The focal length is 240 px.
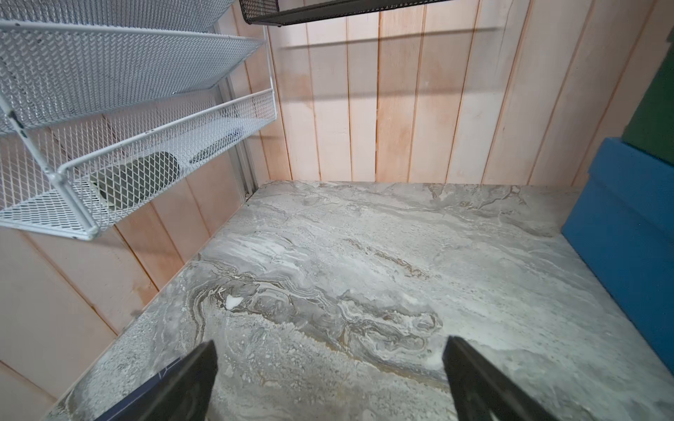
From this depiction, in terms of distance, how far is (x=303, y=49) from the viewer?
405 millimetres

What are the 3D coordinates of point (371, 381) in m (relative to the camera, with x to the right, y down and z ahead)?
(0.034, 0.131, 0.197)

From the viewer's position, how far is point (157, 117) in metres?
0.326

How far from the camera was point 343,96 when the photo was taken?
1.403 ft

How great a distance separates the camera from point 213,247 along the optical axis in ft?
1.188

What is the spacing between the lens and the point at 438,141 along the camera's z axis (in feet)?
1.417

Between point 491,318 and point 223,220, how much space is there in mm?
426

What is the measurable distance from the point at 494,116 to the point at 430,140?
4.04 inches

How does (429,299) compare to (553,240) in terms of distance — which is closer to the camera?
(429,299)

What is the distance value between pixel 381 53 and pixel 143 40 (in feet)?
1.070

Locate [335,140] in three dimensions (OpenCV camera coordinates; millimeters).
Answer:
(8, -139, 471)

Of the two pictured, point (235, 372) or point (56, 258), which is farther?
point (56, 258)

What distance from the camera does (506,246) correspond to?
304mm

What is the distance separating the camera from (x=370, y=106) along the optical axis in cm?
42.7

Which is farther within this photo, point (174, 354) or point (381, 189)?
point (381, 189)

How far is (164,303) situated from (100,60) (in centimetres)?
23.6

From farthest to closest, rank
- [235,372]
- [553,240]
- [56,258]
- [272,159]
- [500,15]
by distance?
[272,159] > [500,15] > [553,240] > [56,258] > [235,372]

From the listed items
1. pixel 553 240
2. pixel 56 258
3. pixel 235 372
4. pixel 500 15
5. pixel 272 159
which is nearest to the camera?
pixel 235 372

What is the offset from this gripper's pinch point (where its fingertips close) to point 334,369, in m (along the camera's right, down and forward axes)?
(0.003, 0.077, 0.112)

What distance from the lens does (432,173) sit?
46.2 centimetres

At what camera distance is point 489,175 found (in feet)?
1.448

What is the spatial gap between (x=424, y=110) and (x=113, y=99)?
16.87 inches

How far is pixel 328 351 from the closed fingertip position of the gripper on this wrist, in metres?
0.143

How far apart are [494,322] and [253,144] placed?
49.5cm

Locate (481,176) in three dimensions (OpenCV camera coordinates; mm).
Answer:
(283, -68, 444)

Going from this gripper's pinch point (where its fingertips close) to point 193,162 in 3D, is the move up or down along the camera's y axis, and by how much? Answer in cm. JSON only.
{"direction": "up", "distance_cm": 10.1}

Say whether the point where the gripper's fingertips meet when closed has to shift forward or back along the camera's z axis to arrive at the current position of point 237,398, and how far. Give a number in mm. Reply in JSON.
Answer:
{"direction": "forward", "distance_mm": 102}
